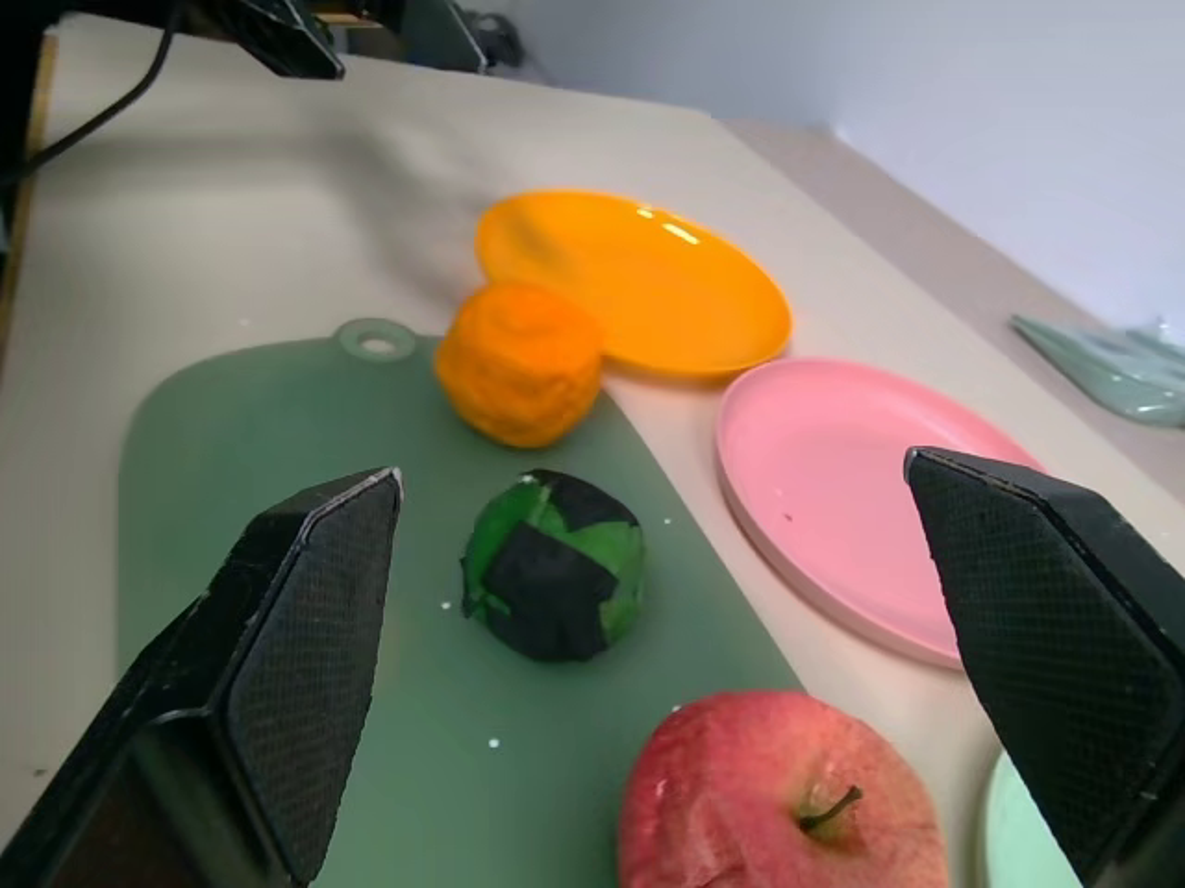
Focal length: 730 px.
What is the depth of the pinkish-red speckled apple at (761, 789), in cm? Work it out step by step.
Physical size: about 7.6 cm
Edges: (628, 789), (924, 789)
Apparent size = 924 - 628 = 296 px
Distance = focal length * physical size / apparent size = 730 * 7.6 / 296 = 18.7 cm
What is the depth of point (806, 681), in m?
0.275
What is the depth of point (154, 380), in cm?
29.7
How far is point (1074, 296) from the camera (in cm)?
63.9
